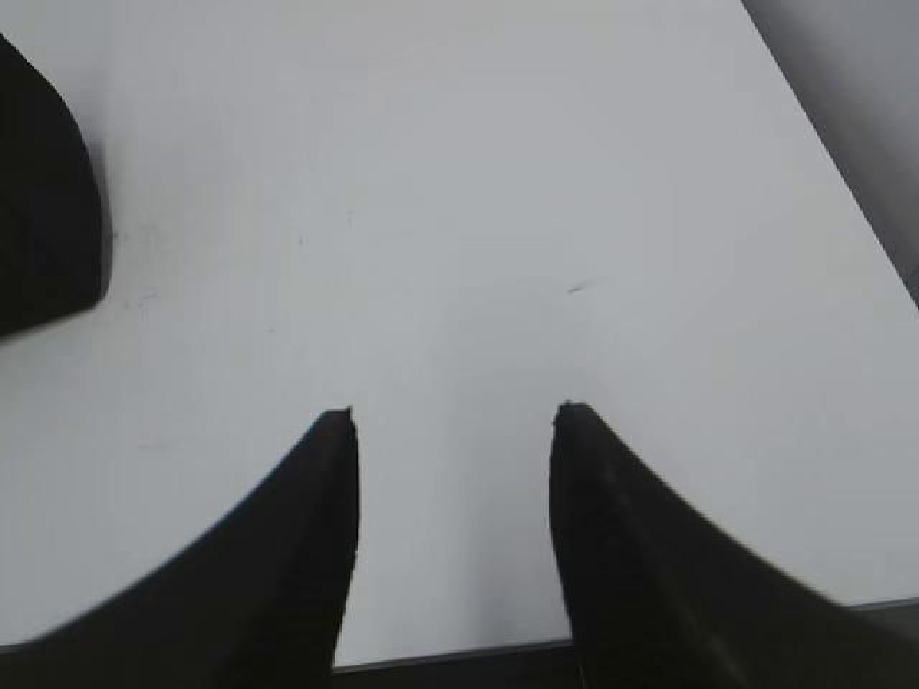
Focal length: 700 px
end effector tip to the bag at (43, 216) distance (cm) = 32
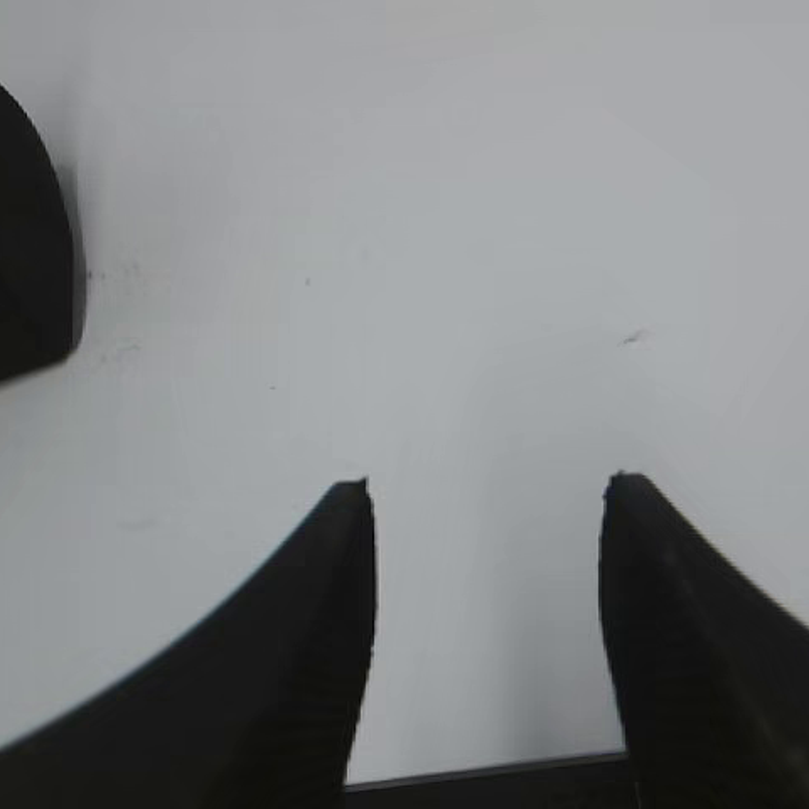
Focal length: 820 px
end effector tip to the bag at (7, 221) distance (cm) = 33
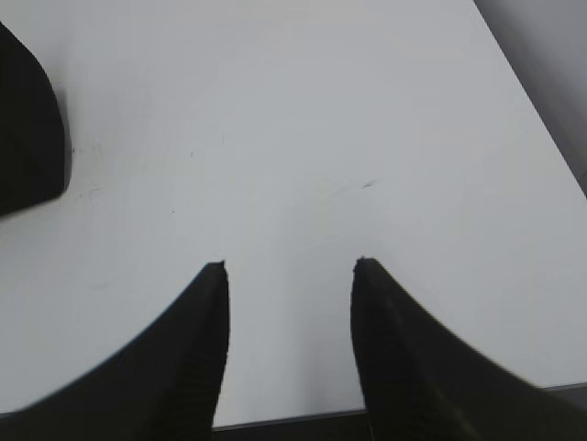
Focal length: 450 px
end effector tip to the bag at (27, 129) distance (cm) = 33
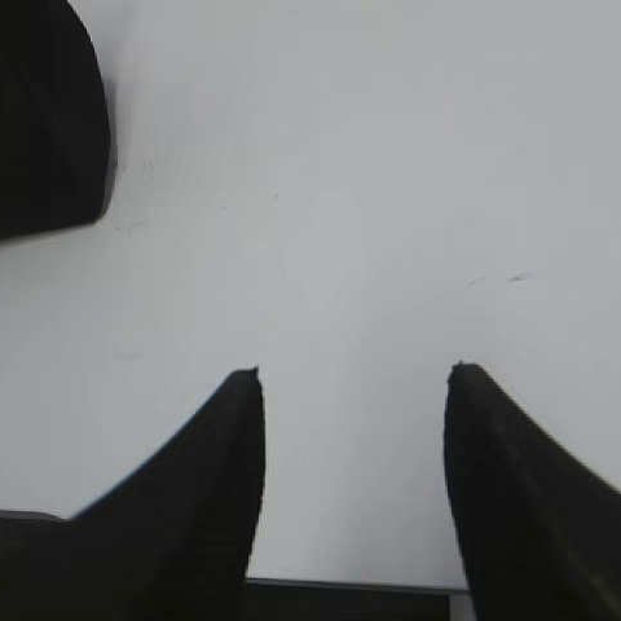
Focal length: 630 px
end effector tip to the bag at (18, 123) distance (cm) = 31
